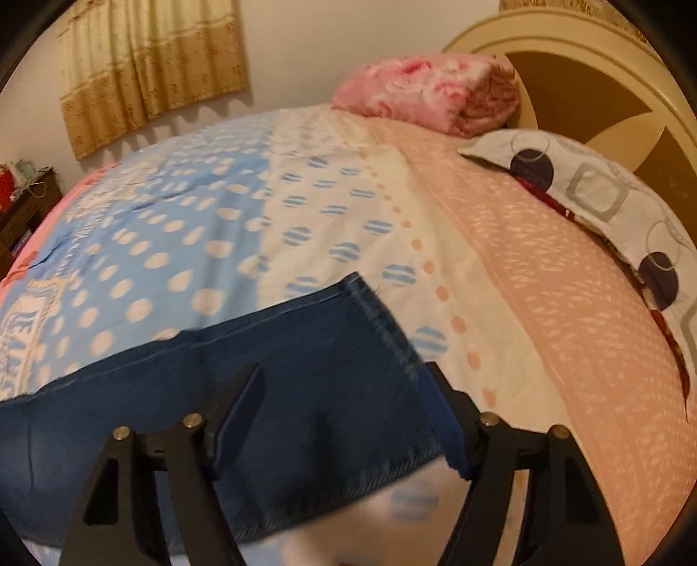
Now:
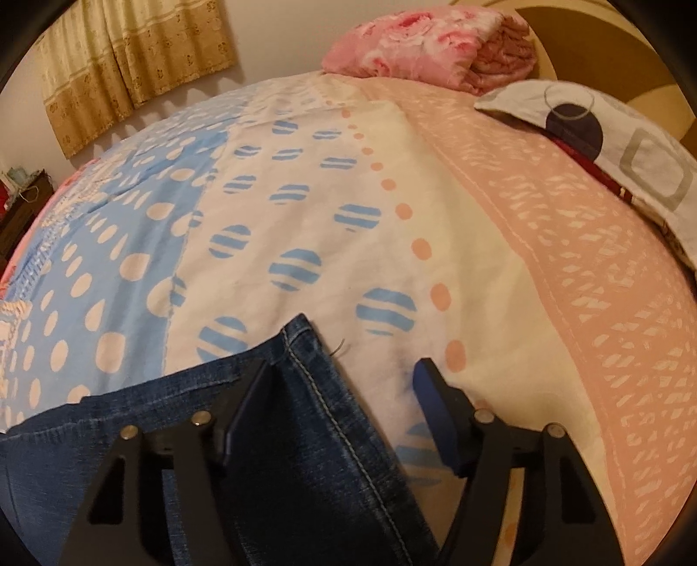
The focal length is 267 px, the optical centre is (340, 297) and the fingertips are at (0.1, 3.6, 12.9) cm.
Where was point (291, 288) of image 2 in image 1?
[343, 261]
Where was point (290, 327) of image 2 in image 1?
[347, 278]
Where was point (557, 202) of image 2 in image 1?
[508, 222]
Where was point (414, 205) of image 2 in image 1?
[412, 221]
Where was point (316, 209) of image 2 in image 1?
[353, 221]
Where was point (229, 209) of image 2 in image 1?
[291, 217]
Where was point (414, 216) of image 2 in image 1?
[412, 227]
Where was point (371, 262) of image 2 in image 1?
[388, 250]
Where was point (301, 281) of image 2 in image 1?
[349, 258]
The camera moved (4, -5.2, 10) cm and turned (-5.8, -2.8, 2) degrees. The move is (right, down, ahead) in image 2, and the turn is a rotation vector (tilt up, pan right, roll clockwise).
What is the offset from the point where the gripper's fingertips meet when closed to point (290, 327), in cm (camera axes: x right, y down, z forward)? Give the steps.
Same point in image 1: (347, 278)
Lens distortion: small
With the camera's turn undone = (347, 278) rotated by (5.8, 2.8, -2) degrees = (359, 250)
Disparity in y = 250 − 327 = -77 px
Pixels from centre = 250 − 297 = -47 px
Depth = (focal length × move down − pixels from centre × move ahead) ÷ disparity = (267 × (-5.2) − (-47) × 10) ÷ (-77) = (-1388.4 − (-470)) ÷ (-77) = -918.4 ÷ (-77) = 11.9 cm
Right of the camera = (x − centre x) × depth ÷ focal length = (290 − 340) × 11.9 ÷ 267 = -2.2 cm
Down from the camera = (y − centre y) × depth ÷ focal length = (327 − 297) × 11.9 ÷ 267 = 1.3 cm
Offset = (right, down, depth) − fingertips = (-2.2, 1.3, 11.9) − (0.1, 3.6, 12.9) = (-2.3, -2.3, -1.0) cm
If I closed now, would that point be between the fingertips? no
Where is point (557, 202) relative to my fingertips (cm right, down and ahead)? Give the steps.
Same point in image 1: (508, 222)
Lens distortion: too large to triangulate
Depth ≈ 15.6 cm
Right of the camera ≈ 18.1 cm
Down from the camera ≈ -8.0 cm
Offset = (right, down, depth) − fingertips = (18.1, -8.0, 15.6) − (0.1, 3.6, 12.9) = (18.0, -11.6, 2.7) cm
If I closed now, would that point be between the fingertips? no
